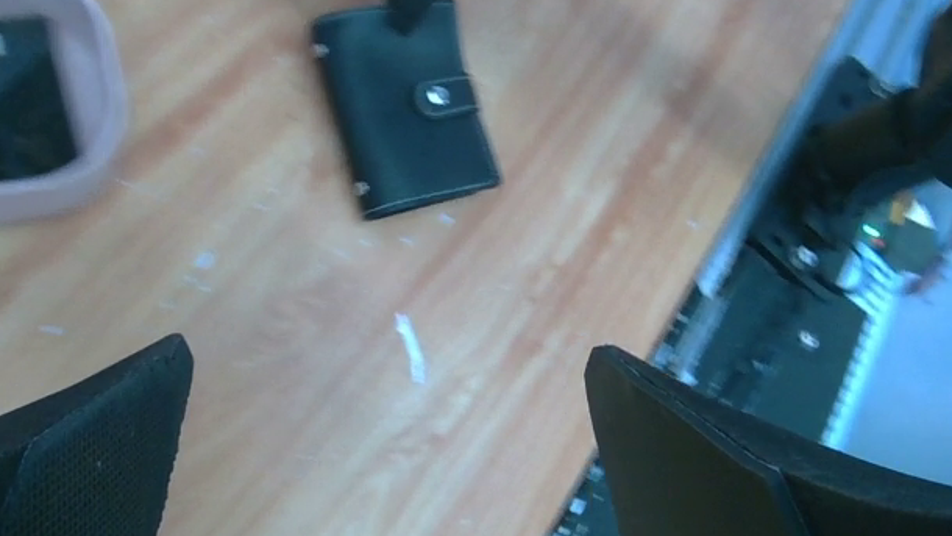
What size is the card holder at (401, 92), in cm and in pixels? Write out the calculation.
True span: about 10.7 cm
Opposite edges: (378, 6), (431, 204)
Span in pixels = sqrt((431 - 378)^2 + (204 - 6)^2) = 205 px
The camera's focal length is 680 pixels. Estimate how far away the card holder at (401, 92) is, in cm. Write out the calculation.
Distance from the camera = focal length * true span / span in pixels = 680 * 10.7 / 205 = 35.5 cm
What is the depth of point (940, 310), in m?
0.463
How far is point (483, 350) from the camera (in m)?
0.346
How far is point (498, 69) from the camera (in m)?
0.396
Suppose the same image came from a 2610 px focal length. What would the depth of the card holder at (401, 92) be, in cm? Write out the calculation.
Distance from the camera = focal length * true span / span in pixels = 2610 * 10.7 / 205 = 136.2 cm
